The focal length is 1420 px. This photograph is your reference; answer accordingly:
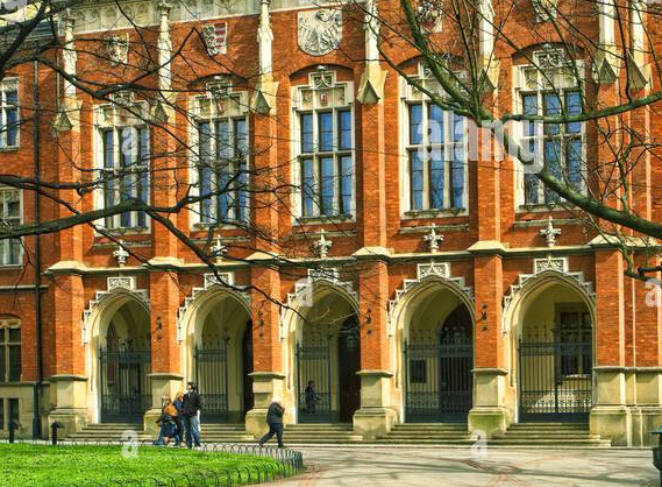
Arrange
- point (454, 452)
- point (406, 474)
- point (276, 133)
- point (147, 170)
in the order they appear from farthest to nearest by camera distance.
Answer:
1. point (276, 133)
2. point (454, 452)
3. point (406, 474)
4. point (147, 170)

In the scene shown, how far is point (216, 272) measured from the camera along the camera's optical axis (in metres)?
24.3

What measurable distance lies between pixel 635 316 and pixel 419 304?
684cm

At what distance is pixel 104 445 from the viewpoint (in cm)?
3574

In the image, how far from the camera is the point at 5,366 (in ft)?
159

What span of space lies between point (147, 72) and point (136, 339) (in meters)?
28.9

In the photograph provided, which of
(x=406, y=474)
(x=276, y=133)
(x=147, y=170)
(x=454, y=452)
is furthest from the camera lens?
(x=276, y=133)

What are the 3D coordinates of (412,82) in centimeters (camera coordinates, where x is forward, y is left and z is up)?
(2044, -117, 233)

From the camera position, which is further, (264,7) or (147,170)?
(264,7)

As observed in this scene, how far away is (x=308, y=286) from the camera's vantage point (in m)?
41.9

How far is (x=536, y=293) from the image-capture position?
3983 cm

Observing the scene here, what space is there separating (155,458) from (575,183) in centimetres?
1467

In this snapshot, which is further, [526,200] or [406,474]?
[526,200]

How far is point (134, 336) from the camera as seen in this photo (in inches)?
1923

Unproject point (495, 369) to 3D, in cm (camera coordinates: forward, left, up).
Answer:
(3885, -451, -347)

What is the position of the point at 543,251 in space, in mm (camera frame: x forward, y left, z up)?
(38752, -5860, -214)

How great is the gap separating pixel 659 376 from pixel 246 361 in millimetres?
14579

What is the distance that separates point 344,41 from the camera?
41.5m

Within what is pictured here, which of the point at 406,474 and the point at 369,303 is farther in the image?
the point at 369,303

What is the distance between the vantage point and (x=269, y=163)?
41.8 meters

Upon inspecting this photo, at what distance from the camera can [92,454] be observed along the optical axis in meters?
30.4

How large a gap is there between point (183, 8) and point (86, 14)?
384 cm

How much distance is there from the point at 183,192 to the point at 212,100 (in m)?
3.35
